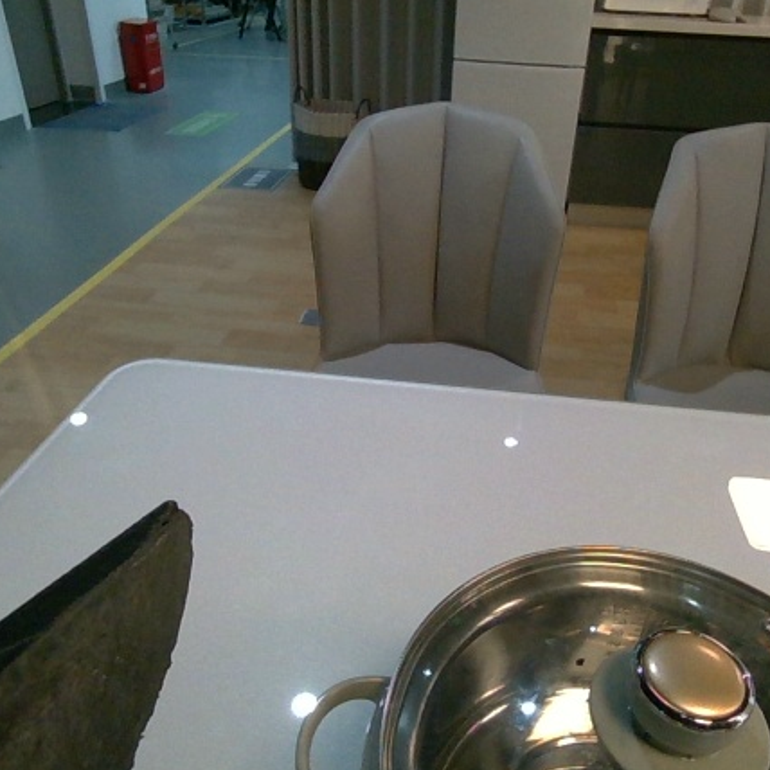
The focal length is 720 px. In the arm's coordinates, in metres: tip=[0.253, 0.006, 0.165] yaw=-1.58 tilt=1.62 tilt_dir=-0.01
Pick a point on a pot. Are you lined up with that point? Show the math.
Pot: pixel (447, 632)
Spot straight below the gripper: below the image
Offset right in the image: about 0.013 m
Offset up in the image: about 0.183 m
Image right, in the arm's axes = (cos(yaw), sin(yaw)) = (cos(-1.58), sin(-1.58)) = (-0.009, -1.000)
Image up, in the arm's axes = (-sin(yaw), cos(yaw)) = (1.000, -0.009)
Move = offset right * image right + offset up * image up = 0.013 * (-0.009, -1.000) + 0.183 * (1.000, -0.009) = (0.183, -0.015) m
Goal = tip + move = (0.253, 0.006) + (0.183, -0.015) = (0.436, -0.009) m
Distance to move = sqrt(0.183^2 + (-0.015)^2) = 0.184 m
Lined up (within 0.02 m)? 0.184 >= 0.02, so no
